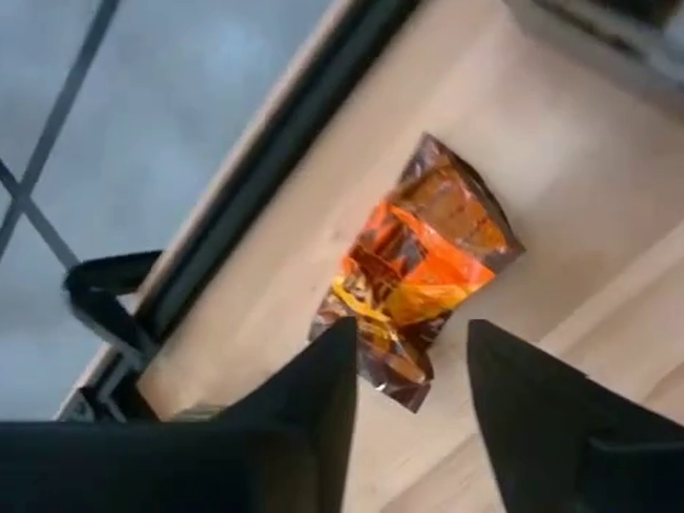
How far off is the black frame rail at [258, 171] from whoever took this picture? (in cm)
About 24.6cm.
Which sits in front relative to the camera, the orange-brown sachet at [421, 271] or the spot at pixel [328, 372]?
The spot at pixel [328, 372].
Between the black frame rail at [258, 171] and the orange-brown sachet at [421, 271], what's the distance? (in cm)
About 11.0cm.
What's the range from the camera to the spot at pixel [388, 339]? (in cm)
About 19.0cm.
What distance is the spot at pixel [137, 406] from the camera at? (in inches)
About 12.3in.
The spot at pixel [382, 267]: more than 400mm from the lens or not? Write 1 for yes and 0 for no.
0
